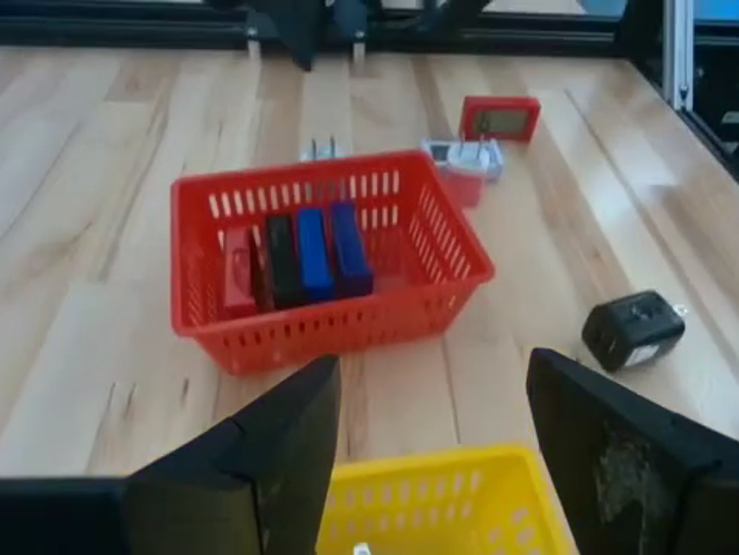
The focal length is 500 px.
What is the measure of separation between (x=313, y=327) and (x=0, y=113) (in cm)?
37.9

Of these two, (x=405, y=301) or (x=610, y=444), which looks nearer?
(x=610, y=444)

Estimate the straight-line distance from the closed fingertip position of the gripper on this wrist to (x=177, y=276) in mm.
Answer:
167

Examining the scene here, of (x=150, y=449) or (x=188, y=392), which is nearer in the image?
(x=150, y=449)

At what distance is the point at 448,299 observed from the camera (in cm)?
25.2

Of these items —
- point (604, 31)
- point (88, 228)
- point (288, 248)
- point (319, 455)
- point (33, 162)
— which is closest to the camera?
point (319, 455)

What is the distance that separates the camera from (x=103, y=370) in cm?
26.8

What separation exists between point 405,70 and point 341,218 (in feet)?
0.93

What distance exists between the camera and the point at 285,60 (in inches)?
20.48

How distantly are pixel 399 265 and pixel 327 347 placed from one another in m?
0.08

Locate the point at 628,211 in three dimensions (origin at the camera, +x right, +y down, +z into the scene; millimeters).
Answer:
(198, -50, 370)

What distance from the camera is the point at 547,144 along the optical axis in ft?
1.41

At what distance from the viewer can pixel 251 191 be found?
0.30 metres

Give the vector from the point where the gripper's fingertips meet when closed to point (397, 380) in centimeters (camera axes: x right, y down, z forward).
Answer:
(0.0, 3.5, 15.9)

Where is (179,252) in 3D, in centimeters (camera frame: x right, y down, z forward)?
(-9.2, -1.2, 24.8)

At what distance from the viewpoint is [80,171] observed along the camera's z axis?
383mm

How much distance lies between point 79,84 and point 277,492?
0.52 metres

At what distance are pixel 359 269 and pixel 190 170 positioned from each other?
19.1cm

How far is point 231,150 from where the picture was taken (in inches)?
16.03

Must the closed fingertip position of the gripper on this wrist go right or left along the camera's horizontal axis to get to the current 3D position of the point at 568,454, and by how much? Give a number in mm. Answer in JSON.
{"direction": "right", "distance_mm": 19}

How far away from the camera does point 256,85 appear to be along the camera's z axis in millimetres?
482

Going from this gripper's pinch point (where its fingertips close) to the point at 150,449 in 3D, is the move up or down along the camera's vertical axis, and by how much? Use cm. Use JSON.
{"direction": "down", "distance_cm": 6.1}

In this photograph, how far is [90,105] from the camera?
17.60 inches

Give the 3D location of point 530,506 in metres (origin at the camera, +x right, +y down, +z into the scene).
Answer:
(0.059, 0.083, 0.177)

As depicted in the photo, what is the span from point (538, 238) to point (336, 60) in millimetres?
305

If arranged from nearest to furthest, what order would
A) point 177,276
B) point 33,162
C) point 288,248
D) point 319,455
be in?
point 319,455 < point 177,276 < point 288,248 < point 33,162

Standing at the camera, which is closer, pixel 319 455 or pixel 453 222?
pixel 319 455
